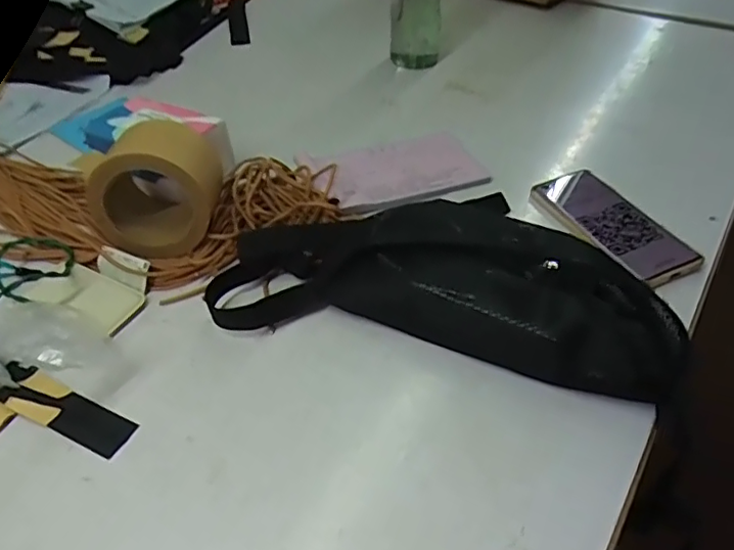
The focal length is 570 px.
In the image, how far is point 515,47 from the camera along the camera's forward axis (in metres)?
0.95

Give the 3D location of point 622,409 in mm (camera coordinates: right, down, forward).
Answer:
(184, 97, 414)

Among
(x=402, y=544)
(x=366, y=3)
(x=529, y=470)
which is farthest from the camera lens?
(x=366, y=3)

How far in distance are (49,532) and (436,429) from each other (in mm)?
261

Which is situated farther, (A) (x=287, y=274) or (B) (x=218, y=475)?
(A) (x=287, y=274)

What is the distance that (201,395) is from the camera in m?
0.43

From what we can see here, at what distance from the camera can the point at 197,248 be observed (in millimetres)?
526

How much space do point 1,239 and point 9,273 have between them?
7.2cm

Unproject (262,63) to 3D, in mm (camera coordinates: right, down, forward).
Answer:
(-160, -321, 876)

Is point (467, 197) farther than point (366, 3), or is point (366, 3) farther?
point (366, 3)

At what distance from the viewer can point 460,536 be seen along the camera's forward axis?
0.36 metres

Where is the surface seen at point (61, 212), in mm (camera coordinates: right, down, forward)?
(-311, -64, 586)

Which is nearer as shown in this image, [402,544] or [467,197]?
[402,544]

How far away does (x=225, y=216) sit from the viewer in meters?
0.55

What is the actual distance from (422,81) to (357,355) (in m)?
0.50

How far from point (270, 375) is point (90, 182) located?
220 mm

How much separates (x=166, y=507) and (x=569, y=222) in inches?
17.04

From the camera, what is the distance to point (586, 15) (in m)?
1.00

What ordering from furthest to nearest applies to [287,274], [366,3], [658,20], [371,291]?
1. [366,3]
2. [658,20]
3. [287,274]
4. [371,291]

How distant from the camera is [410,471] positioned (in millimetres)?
395

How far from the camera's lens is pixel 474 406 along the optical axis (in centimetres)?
42.8

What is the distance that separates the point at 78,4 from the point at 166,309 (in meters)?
0.64

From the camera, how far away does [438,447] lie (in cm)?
40.9
